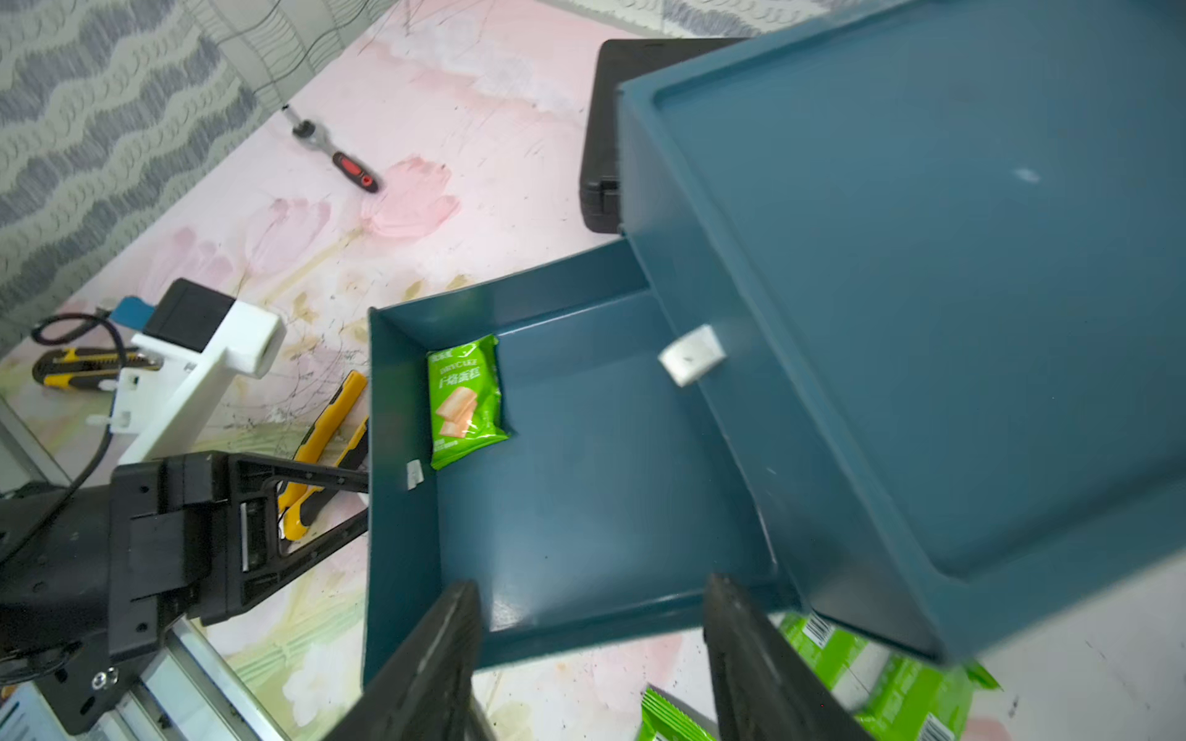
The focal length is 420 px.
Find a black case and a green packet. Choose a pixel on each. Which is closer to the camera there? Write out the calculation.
Black case: at (627, 57), depth ~ 40.1 cm
Green packet: at (463, 372), depth ~ 27.9 cm
Depths: 27.9 < 40.1
Closer to the camera: green packet
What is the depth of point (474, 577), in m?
0.248
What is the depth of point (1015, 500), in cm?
9.9
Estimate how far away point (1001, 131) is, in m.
0.136
